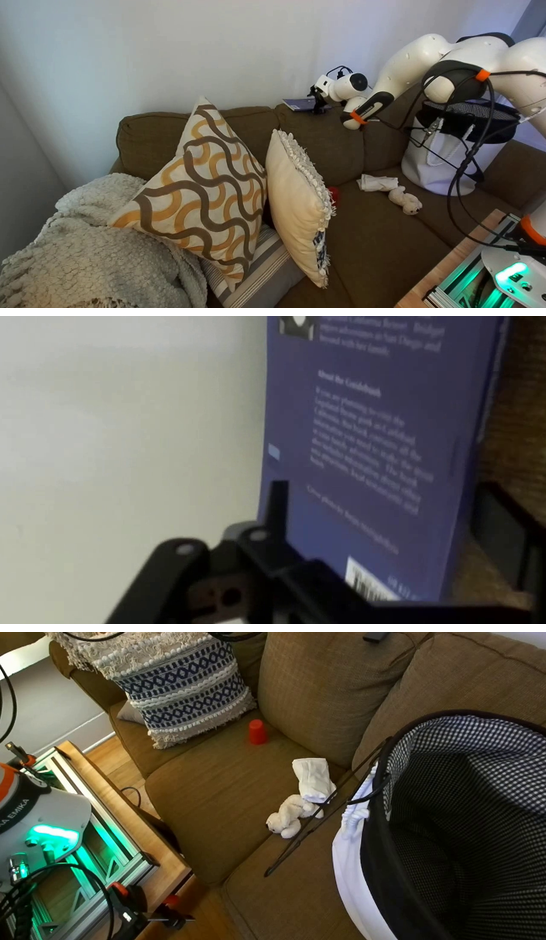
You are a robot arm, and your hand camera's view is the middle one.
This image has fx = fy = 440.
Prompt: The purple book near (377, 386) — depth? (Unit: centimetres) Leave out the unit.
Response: 18.4

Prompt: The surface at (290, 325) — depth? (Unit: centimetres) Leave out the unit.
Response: 23.4

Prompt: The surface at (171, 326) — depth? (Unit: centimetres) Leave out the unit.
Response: 29.4

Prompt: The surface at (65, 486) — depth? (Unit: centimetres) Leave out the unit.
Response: 32.4

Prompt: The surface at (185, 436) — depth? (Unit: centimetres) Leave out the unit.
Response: 33.2

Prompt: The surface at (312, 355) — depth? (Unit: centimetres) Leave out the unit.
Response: 22.3

